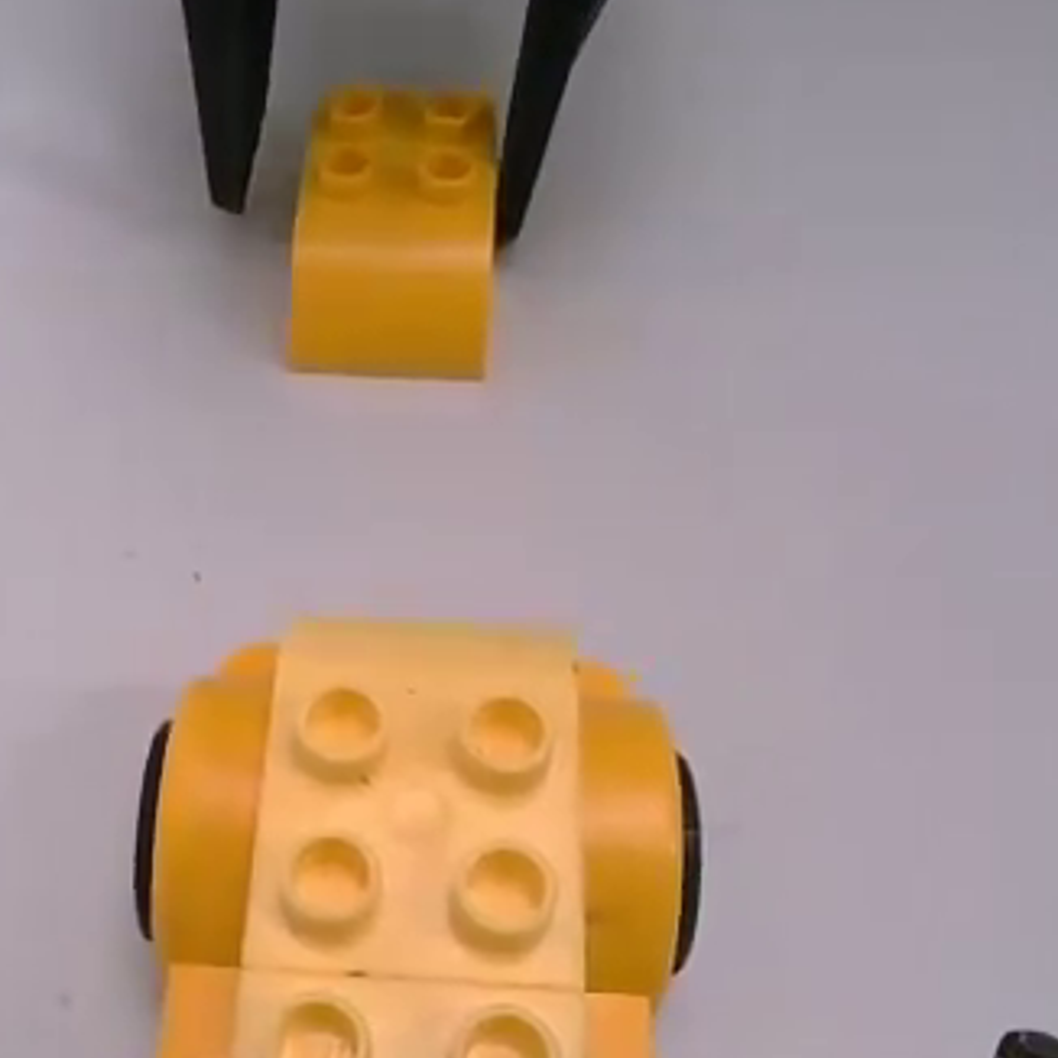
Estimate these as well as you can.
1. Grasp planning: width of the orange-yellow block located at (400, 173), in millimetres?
30 mm.
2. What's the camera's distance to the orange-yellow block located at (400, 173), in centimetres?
20.4 cm.
